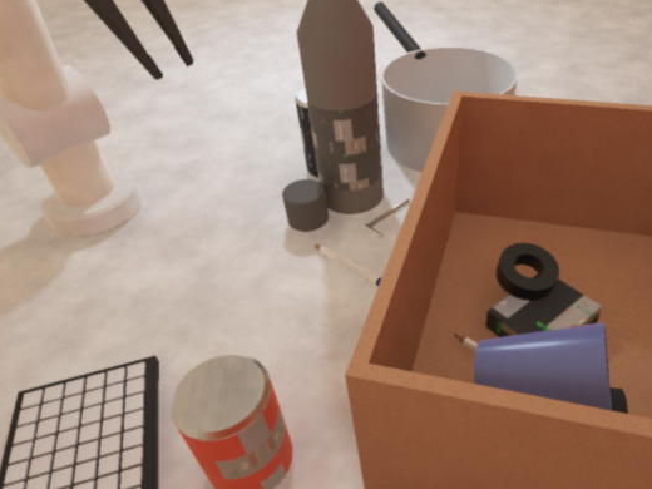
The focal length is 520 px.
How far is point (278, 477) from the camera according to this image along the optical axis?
0.443m

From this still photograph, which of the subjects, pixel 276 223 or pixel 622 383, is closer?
pixel 622 383

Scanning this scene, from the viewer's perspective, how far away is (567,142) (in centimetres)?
57.5

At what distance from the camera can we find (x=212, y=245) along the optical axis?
2.321 feet

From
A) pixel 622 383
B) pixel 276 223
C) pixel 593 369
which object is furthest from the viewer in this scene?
pixel 276 223

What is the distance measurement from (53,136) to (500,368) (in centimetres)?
58.2

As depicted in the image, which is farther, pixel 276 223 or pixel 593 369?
pixel 276 223

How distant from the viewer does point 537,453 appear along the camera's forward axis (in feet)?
1.025

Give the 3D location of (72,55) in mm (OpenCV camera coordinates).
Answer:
(-574, -430, 1285)

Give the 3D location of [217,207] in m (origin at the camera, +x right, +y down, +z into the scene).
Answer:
(-0.152, -0.052, 0.770)

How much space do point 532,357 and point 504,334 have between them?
0.556 ft

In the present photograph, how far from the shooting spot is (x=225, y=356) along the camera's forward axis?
1.394 feet

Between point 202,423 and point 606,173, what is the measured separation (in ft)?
1.656

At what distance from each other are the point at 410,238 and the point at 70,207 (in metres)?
0.527

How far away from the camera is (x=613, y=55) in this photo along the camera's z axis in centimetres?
101.5

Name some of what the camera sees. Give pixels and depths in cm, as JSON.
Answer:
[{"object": "cup", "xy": [549, 365], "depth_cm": 34.4}, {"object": "can", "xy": [233, 425], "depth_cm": 37.8}, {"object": "bottle", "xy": [341, 88], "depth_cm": 60.3}]

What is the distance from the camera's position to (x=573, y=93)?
91.4 centimetres

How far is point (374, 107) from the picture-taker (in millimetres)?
640
